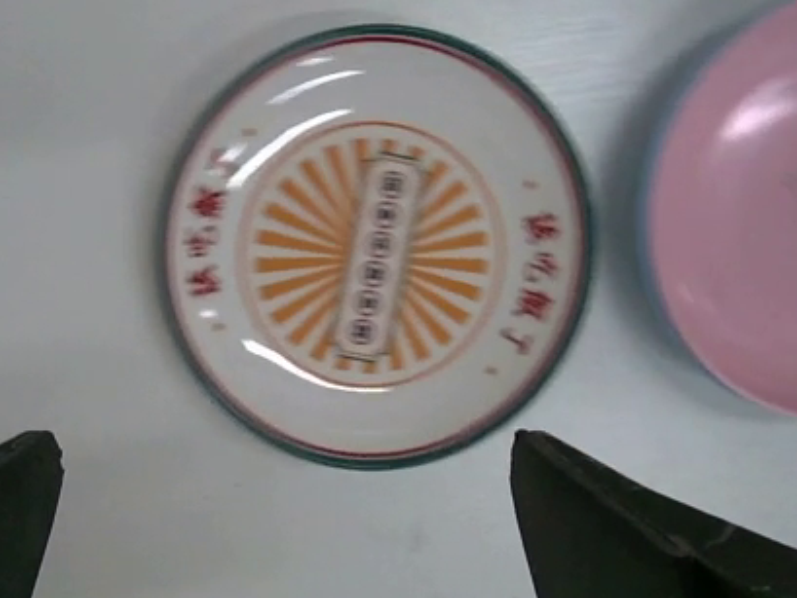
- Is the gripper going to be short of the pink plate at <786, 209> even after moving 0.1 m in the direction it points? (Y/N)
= Y.
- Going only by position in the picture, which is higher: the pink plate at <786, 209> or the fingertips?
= The pink plate at <786, 209>.
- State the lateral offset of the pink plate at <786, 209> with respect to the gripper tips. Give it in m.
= right: 0.234
